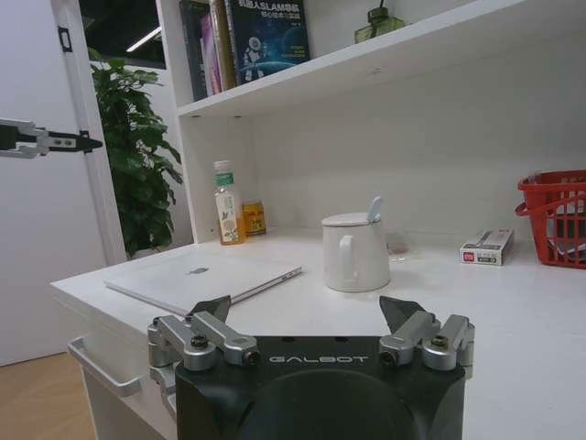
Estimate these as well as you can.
Any idea how wide the white mug is, in millimeters? 83 mm
Give me the range from the camera to the red basket. In millimeters, please. 445 mm
